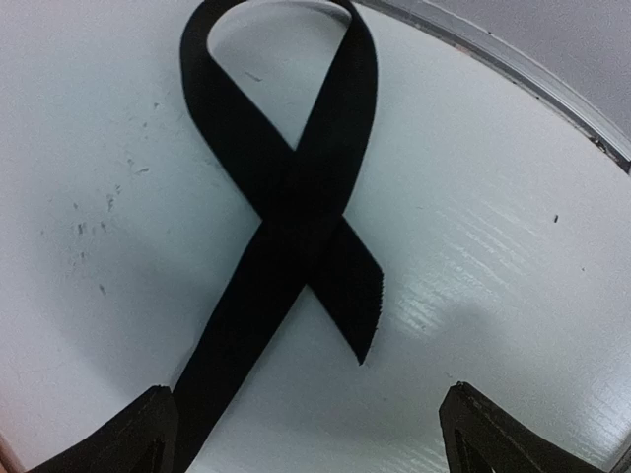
proximity winner the spot at 75,18 vs the spot at 479,54 ... spot at 479,54
viewer distance to the spot at 120,113 (inches) ... 5.6
depth at the spot at 70,175 (inches) ... 5.9
range to the spot at 74,35 (inches) ... 6.1
the spot at 584,399 z distance from camera (inches) ... 4.0
the spot at 298,203 z distance from camera (inches) ... 4.9
Euclidean the spot at 479,54–the spot at 70,175 (inches) ... 8.4
